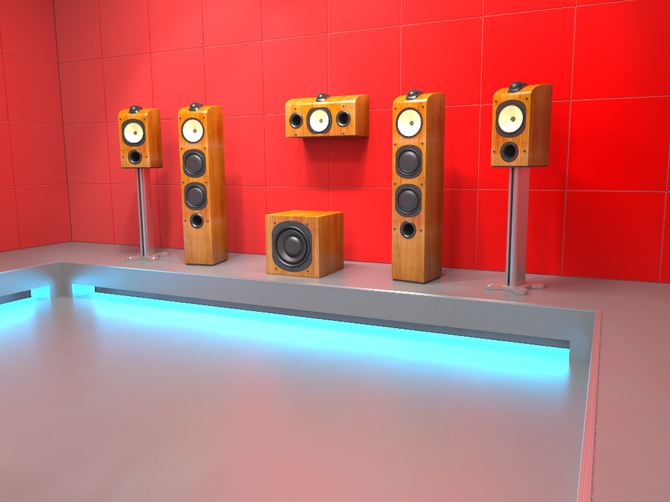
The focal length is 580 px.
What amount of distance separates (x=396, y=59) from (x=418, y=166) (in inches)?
35.6

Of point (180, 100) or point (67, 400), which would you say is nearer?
point (67, 400)

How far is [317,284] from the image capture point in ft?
10.5

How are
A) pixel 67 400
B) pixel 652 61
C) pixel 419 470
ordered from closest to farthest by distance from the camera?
1. pixel 419 470
2. pixel 67 400
3. pixel 652 61

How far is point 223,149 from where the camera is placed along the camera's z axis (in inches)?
153

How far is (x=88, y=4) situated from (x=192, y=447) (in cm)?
405

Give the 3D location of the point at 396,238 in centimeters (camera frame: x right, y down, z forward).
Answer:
(34, -7, 325)

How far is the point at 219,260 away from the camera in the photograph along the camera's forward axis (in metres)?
3.89

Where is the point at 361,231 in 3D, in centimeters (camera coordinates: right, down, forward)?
(18, -13, 389)

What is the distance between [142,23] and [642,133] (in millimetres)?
3552

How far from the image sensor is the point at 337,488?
5.42 ft

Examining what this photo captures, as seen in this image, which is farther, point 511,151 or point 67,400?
point 511,151

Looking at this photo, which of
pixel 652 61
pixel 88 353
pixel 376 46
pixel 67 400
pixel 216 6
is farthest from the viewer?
pixel 216 6

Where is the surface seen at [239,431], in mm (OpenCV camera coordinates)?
(-329, 626, 2008)

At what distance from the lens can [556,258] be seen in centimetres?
339

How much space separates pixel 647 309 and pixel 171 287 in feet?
8.66

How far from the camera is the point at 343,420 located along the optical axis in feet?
6.85

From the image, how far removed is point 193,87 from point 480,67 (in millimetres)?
2106

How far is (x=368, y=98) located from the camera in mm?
3722

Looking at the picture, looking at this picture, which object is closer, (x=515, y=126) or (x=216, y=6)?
(x=515, y=126)

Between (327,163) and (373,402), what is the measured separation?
2.07 meters

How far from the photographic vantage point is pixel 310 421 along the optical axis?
2.08 metres

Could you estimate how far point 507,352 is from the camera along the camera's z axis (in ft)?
9.22
